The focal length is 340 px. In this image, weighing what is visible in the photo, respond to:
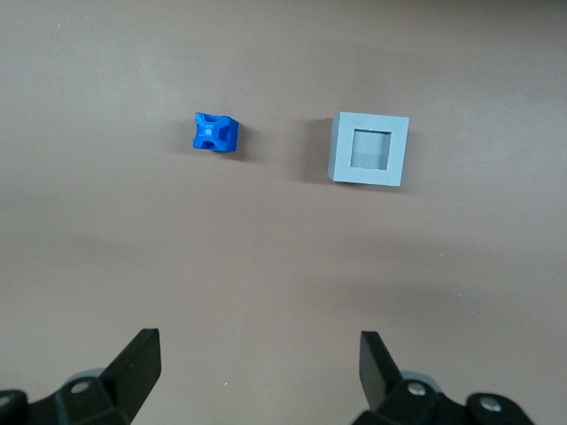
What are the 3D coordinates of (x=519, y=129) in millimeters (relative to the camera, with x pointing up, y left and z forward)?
(129, -359, 523)

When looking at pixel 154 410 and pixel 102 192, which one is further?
pixel 154 410

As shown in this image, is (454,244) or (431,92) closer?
(431,92)

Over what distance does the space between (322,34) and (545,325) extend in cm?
60.2

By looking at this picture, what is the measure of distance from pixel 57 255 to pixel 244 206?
1.037ft

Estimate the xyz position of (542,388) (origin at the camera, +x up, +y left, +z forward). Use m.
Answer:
(-0.309, -0.449, 0.596)

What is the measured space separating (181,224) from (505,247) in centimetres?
52.8

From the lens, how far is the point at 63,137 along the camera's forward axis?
516 mm

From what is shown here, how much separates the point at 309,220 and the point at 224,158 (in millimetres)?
164

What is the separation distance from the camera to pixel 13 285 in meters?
0.555

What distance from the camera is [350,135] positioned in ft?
1.471

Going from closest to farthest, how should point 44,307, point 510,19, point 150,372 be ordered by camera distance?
point 150,372
point 510,19
point 44,307

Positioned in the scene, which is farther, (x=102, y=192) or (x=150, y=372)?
(x=102, y=192)

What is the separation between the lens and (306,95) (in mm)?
511

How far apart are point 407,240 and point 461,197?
107mm

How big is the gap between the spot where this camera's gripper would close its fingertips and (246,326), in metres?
0.442

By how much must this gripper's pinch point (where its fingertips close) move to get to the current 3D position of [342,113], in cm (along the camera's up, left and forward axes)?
(18.2, -8.1, 28.7)

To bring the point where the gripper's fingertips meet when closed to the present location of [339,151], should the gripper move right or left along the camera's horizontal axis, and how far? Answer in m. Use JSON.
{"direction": "right", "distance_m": 0.079}

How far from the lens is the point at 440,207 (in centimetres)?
54.3

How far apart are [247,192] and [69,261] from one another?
312mm

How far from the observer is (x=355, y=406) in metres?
0.600

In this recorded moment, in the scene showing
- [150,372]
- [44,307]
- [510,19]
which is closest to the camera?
[150,372]

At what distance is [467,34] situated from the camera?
498 mm

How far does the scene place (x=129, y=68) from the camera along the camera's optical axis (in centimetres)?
50.0

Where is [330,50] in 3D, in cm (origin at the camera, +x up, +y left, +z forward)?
(23.9, -6.3, 50.0)

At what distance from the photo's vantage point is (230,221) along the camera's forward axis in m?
0.542

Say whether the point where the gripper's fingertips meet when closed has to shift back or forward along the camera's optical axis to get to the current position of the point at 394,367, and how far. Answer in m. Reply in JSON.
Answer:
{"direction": "back", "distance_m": 0.045}
